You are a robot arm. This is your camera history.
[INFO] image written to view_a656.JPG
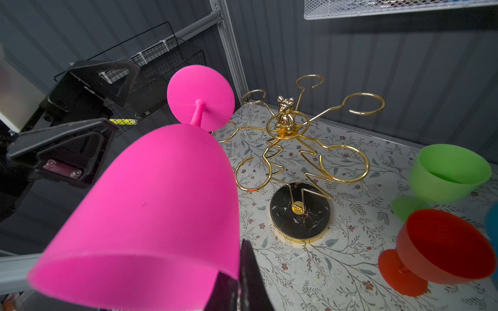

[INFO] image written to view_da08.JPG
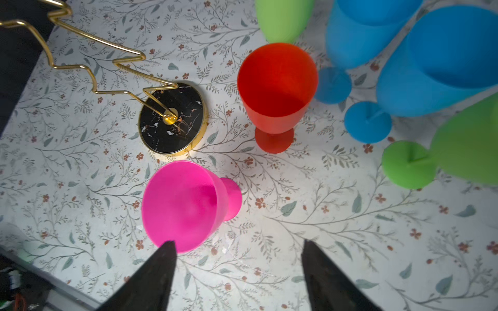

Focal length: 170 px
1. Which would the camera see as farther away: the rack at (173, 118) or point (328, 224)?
rack at (173, 118)
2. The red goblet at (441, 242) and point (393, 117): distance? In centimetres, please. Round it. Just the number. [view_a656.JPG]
38
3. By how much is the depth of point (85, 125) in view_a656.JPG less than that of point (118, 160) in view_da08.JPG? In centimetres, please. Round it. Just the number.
25
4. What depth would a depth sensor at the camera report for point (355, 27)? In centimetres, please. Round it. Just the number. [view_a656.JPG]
46
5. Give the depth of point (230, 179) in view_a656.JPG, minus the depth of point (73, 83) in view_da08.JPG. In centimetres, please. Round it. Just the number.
-38
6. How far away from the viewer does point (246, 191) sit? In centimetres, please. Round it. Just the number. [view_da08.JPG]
33
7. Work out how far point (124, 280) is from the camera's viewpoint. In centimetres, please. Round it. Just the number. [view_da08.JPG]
34
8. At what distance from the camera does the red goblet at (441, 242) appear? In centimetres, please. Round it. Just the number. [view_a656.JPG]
27
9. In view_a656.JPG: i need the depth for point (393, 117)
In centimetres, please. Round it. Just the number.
53
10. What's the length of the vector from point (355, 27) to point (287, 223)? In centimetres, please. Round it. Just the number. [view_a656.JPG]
51
